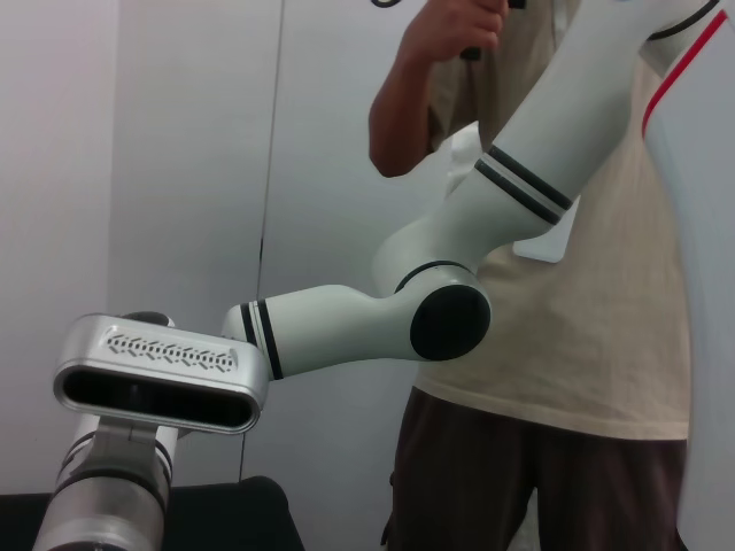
farther target (the point at (339, 517), the point at (204, 237)): the point at (339, 517)
true distance the point at (339, 517) to the point at (337, 183): 0.7 meters
the point at (337, 183) z distance from camera: 1.2 meters
spatial distance the point at (204, 237) to the point at (66, 234): 0.5 meters
the point at (340, 131) depth (from camera): 1.2 meters
